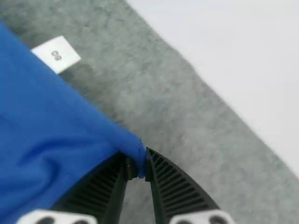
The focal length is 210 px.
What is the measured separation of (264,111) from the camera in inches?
10.70

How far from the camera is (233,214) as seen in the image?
0.227 m

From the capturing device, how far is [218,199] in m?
0.219

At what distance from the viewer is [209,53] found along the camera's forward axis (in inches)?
9.50

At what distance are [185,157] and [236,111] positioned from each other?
0.102 m

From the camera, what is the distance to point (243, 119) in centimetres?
26.7

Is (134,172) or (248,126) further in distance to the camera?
(248,126)

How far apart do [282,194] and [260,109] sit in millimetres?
121

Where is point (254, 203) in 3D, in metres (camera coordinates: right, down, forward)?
(0.119, 0.108, 0.249)

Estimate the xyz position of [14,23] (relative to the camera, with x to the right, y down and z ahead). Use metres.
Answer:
(-0.097, -0.062, 0.146)

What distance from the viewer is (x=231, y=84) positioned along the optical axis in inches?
10.21

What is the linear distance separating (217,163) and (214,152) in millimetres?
12

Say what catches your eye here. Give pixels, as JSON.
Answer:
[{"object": "white size tag", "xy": [56, 54]}, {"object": "blue shirt", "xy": [52, 135]}]

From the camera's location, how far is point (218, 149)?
0.233 meters

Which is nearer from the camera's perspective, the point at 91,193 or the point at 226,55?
the point at 91,193

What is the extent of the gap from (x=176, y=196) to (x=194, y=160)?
12.8 centimetres

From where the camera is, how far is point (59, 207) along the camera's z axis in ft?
0.256

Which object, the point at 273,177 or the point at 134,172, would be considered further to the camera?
the point at 273,177
